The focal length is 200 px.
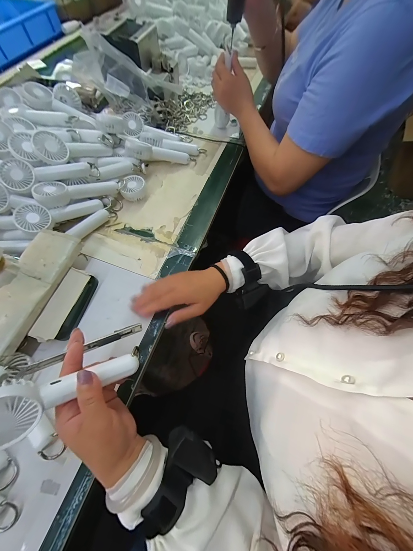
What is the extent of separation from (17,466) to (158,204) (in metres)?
0.48

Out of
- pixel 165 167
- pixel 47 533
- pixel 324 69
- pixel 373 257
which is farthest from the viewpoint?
pixel 165 167

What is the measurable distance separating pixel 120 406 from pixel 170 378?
2.440 ft

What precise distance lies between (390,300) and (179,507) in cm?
30.2

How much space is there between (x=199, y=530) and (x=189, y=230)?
1.407 ft

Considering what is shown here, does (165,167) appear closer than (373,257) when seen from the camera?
No

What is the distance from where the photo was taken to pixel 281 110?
44.1 centimetres

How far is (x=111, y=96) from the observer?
20.94 inches

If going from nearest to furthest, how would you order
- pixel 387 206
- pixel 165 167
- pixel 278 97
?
pixel 278 97 → pixel 165 167 → pixel 387 206

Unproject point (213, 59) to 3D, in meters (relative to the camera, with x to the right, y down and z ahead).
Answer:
(0.026, -0.787, 0.743)

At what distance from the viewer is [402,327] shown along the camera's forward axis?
6.72 inches

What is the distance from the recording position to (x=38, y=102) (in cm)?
46.9

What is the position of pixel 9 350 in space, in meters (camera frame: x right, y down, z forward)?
(-0.278, 0.106, 0.287)

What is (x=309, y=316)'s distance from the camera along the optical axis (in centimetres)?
23.2

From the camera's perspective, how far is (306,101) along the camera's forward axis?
369 mm

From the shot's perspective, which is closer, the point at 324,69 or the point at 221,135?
the point at 324,69

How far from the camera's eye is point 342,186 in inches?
19.99

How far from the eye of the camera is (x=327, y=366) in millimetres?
203

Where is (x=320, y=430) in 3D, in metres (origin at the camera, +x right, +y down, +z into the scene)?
(0.099, 0.135, 0.178)

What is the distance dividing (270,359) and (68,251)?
36.3 centimetres

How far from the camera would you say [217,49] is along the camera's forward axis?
75.0cm

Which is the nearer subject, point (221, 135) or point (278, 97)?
point (278, 97)

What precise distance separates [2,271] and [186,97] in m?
0.70
